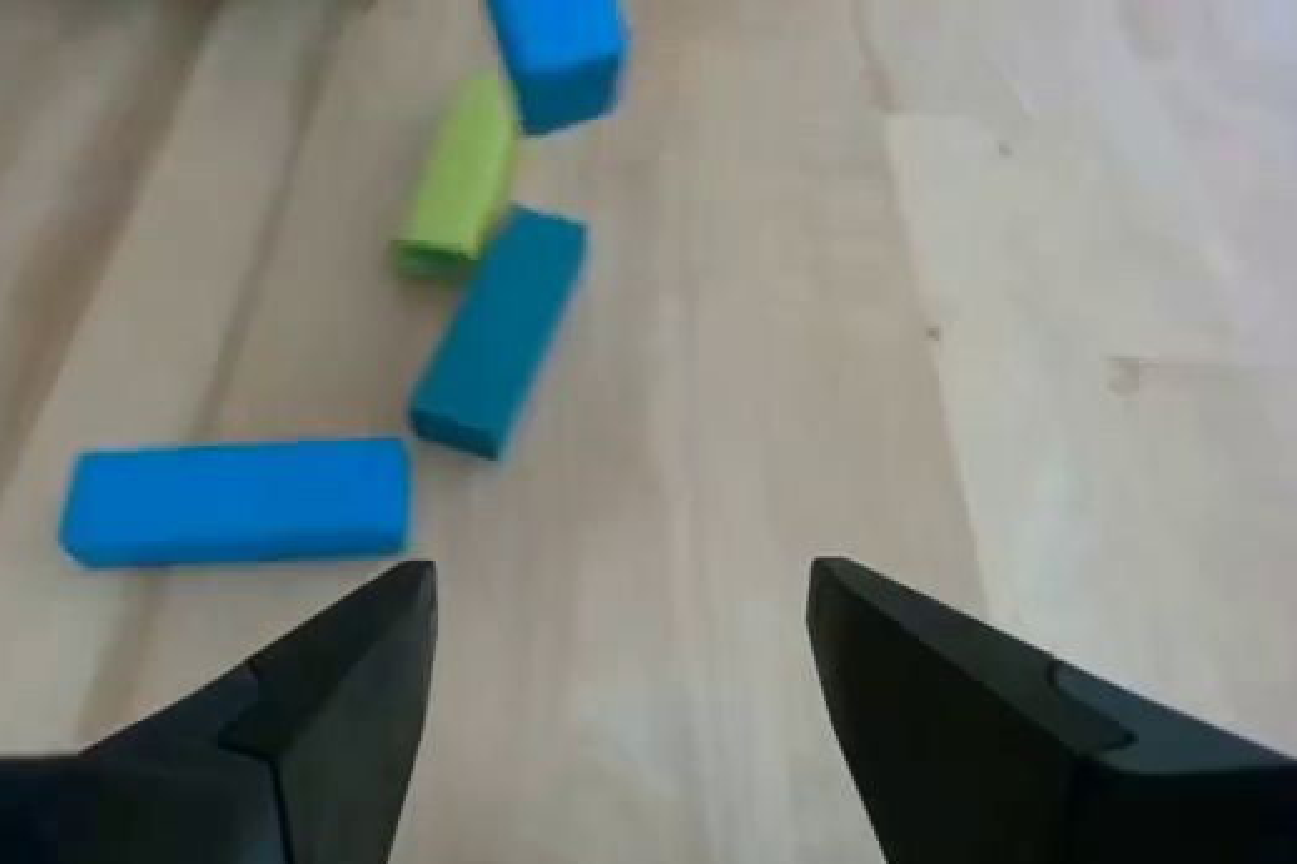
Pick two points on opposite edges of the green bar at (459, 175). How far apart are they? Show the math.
Actual size ≈ 2.6 cm
Endpoints: (422, 163), (507, 192)
Apparent size = √((507 - 422)² + (192 - 163)²) = 90 px
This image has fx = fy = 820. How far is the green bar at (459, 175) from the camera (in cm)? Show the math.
Depth = focal length × actual size / apparent size = 820 × 2.6 / 90 = 23.7 cm
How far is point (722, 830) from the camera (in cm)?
15.9
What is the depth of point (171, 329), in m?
0.225
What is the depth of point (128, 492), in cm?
18.1
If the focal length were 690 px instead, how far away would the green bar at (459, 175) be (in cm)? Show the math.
Depth = focal length × actual size / apparent size = 690 × 2.6 / 90 = 19.9 cm
